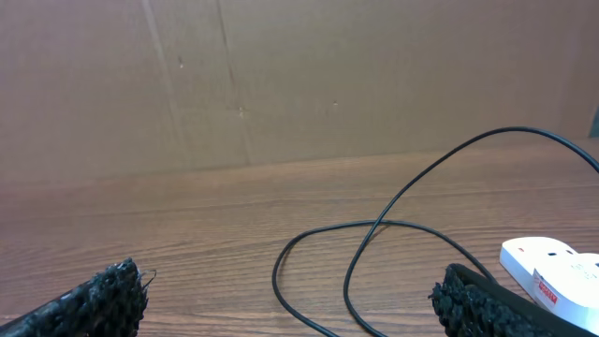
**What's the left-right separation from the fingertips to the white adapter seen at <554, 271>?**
21.1 centimeters to the right

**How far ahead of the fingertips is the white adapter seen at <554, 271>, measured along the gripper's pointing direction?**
11.9 centimeters

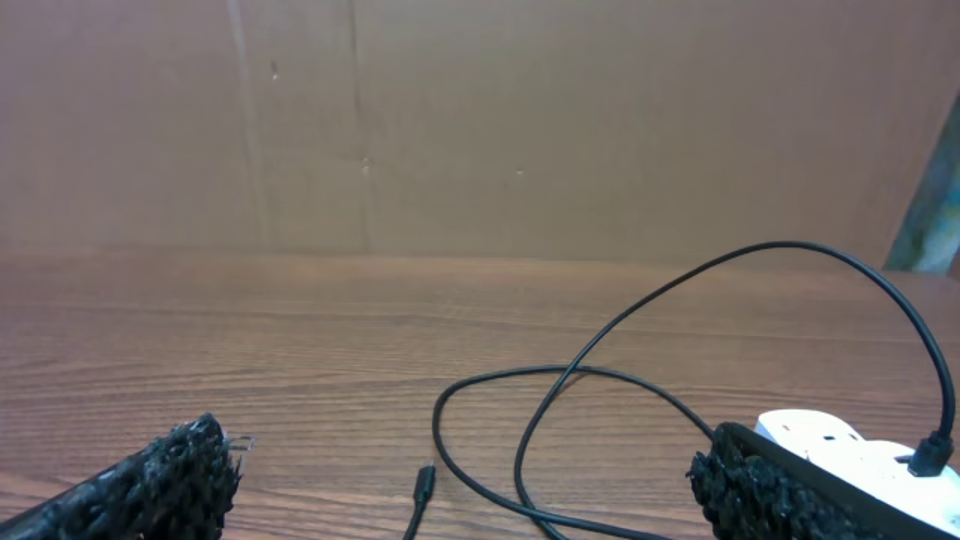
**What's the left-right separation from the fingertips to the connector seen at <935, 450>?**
23.8 centimeters to the right

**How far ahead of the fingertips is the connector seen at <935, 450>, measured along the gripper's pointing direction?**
11.9 centimeters

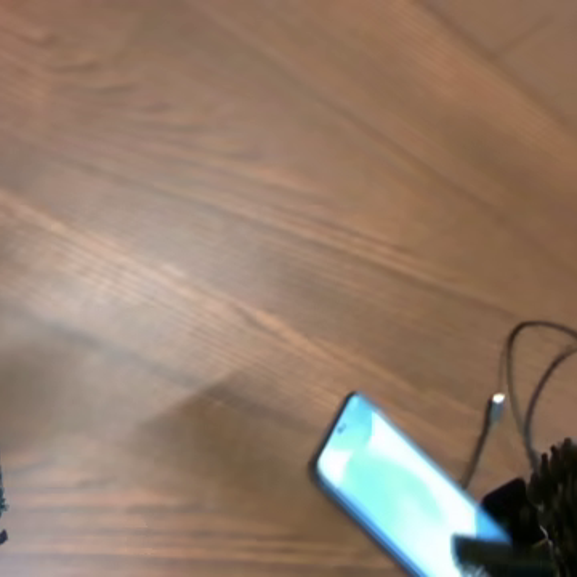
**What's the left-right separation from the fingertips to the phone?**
6.4 centimeters to the right

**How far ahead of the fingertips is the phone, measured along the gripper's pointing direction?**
13.6 centimeters

